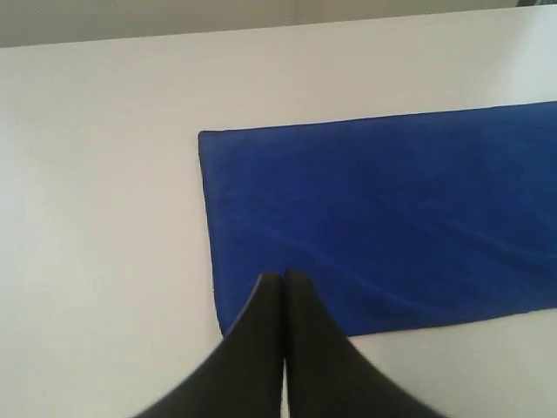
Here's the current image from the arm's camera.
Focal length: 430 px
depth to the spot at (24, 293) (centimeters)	40.3
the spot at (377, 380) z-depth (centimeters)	6.9
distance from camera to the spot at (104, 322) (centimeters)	38.5
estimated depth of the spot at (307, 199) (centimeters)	48.0
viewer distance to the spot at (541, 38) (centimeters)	74.0
